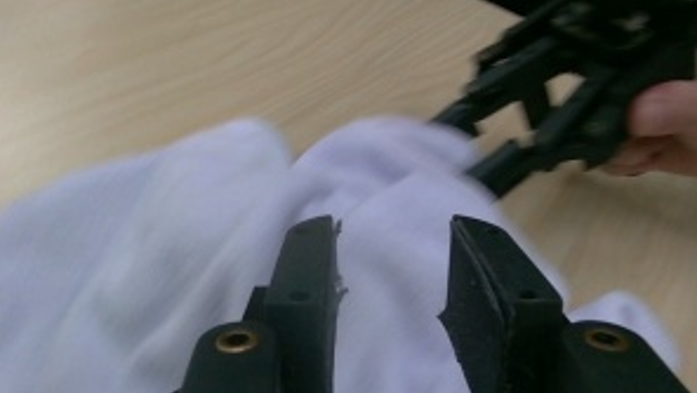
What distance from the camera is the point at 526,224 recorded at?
0.965 feet

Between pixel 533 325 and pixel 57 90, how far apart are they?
30.0cm

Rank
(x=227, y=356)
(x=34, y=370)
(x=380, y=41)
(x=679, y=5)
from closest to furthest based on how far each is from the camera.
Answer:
(x=227, y=356) → (x=34, y=370) → (x=679, y=5) → (x=380, y=41)

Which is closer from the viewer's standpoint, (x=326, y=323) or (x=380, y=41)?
(x=326, y=323)

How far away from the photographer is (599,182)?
34.2 cm

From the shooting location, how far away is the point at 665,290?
0.913ft

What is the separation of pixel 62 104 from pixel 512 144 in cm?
23.9

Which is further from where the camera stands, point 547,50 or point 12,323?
point 547,50

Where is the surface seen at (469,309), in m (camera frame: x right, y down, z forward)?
(0.021, 0.020, 0.088)

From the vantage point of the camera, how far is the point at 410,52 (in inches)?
16.47

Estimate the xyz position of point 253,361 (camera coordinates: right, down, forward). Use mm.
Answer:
(-12, 21, 63)

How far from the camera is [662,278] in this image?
28.6 cm

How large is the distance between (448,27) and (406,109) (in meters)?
0.155

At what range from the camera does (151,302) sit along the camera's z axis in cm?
19.6

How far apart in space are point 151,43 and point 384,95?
0.527ft

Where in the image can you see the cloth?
(137,262)

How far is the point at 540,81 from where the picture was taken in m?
0.273

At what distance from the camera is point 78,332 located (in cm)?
18.9
